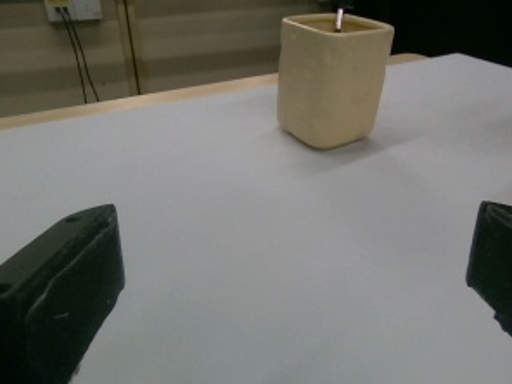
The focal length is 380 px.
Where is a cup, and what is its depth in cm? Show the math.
Position in the image: (334, 78)
Edges: (327, 147), (337, 33)
Apparent span = sqrt((337 - 327)**2 + (147 - 33)**2) = 114 px
Real span ~ 10.1 cm
Distance from the camera = focal length * real span / apparent span = 380 * 10.1 / 114 = 33.7 cm
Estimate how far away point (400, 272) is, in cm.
23.5
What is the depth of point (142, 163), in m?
0.336
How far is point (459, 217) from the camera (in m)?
0.285
